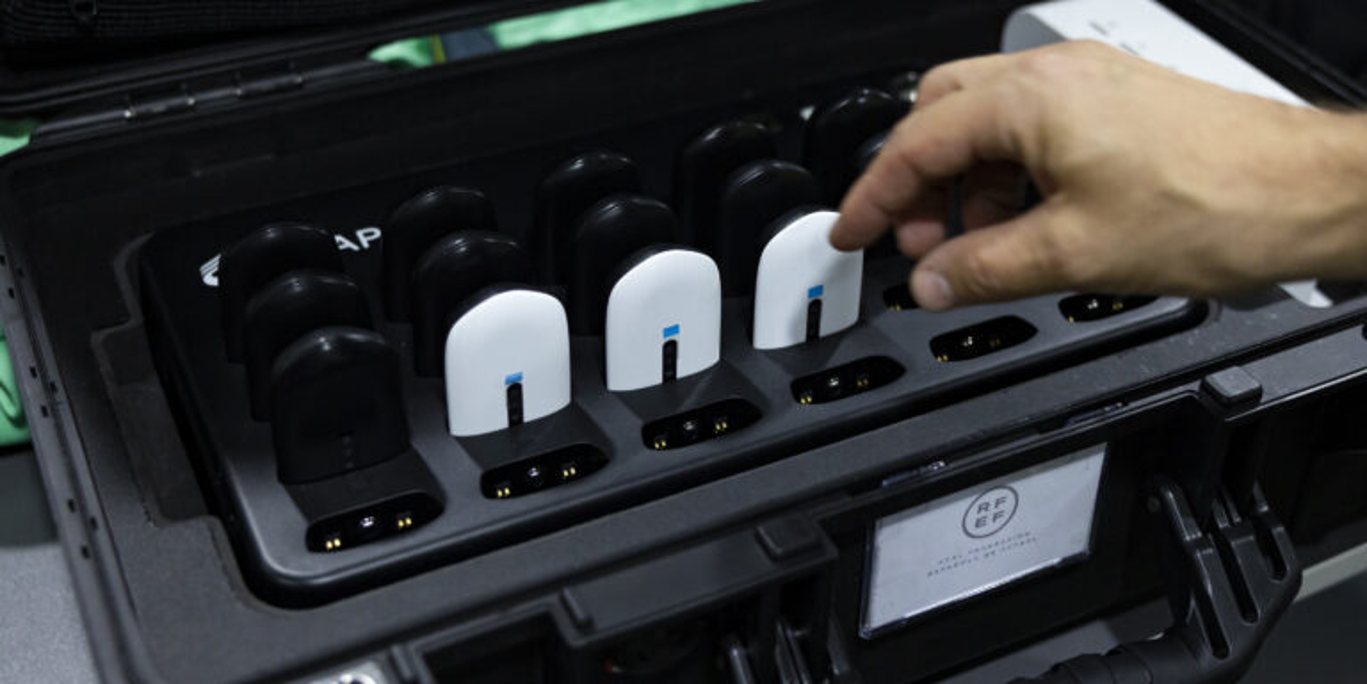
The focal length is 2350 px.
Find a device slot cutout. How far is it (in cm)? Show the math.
Position in the image: (372, 522)
Edge pixels: (305, 542), (440, 504)
Size in the image = √((440 − 305)² + (542 − 504)²) = 140 px
Actual size ≈ 5.0 cm
Depth = focal length × actual size ÷ size in the image = 2350 × 5.0 ÷ 140 = 83.9 cm
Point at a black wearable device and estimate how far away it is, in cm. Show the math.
Position in the image: (335, 405)
Edge pixels: (308, 481), (362, 330)
Size in the image = √((362 − 308)² + (481 − 330)²) = 160 px
Actual size ≈ 5.6 cm
Depth = focal length × actual size ÷ size in the image = 2350 × 5.6 ÷ 160 = 82.2 cm
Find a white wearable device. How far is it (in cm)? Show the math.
Position in the image: (506, 362)
Edge pixels: (467, 435), (543, 293)
Size in the image = √((543 − 467)² + (435 − 293)²) = 161 px
Actual size ≈ 5.8 cm
Depth = focal length × actual size ÷ size in the image = 2350 × 5.8 ÷ 161 = 84.7 cm
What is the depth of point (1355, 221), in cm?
78.8
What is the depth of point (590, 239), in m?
0.875
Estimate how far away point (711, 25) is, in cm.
107.9
